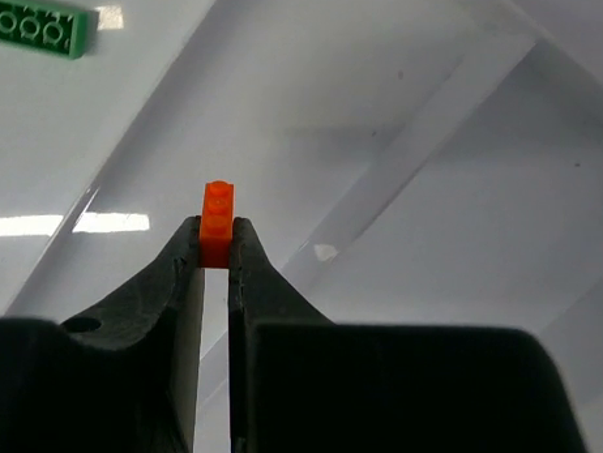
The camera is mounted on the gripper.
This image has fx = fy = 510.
Input: Imagine showing someone this image flipped left-to-right; which object would they see farther right, the small orange brick located at (219, 205) or the green brick located at (39, 26)?
Output: The green brick
Input: To move the green brick located at (39, 26) toward the middle of the image, do I slide it left or right?
Output: Right
